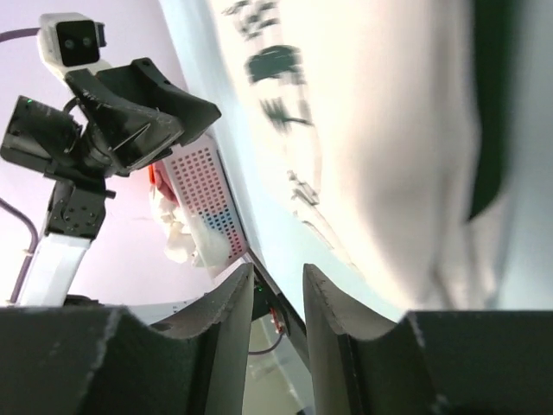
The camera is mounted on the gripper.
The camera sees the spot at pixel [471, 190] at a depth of 0.125 metres.
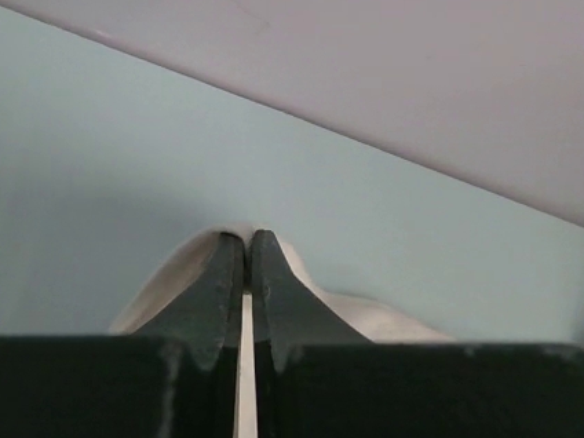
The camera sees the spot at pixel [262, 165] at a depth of 0.231 metres.
